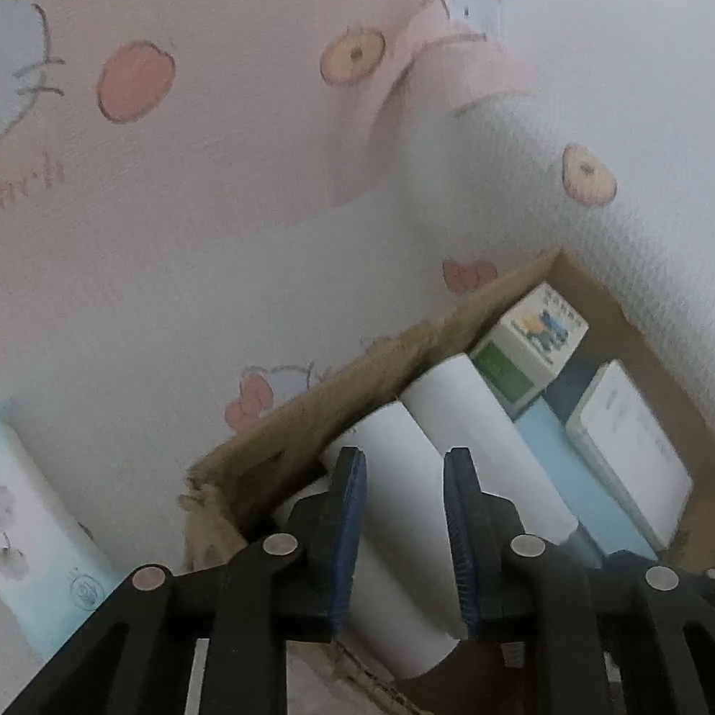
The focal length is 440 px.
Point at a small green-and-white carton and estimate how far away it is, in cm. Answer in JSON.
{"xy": [527, 347], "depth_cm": 26.4}
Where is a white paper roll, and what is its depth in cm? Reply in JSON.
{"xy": [394, 515], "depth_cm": 16.6}
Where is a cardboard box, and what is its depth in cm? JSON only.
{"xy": [307, 405], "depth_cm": 14.8}
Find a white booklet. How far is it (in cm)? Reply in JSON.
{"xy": [628, 445], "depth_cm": 28.5}
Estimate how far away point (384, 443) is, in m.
0.17
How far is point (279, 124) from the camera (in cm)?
37.1
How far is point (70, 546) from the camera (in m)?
0.19
